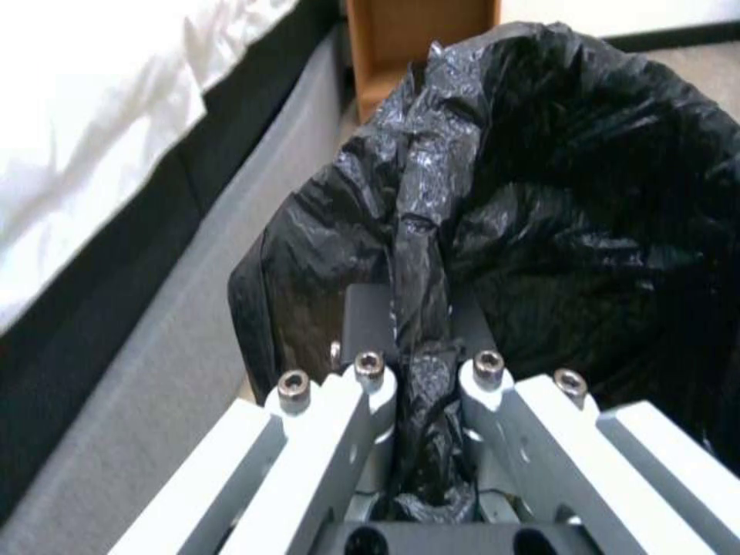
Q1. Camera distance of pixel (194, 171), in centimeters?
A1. Somewhere near 51.5cm.

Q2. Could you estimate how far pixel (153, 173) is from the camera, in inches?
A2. Estimated at 17.4in.

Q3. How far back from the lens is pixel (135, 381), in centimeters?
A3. It's about 39.3cm away.

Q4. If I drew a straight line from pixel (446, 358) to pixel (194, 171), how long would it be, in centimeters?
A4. About 50.7cm, straight-line.

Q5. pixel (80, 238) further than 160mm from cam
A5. yes

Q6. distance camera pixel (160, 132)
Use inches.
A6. Roughly 15.2in from the viewpoint.

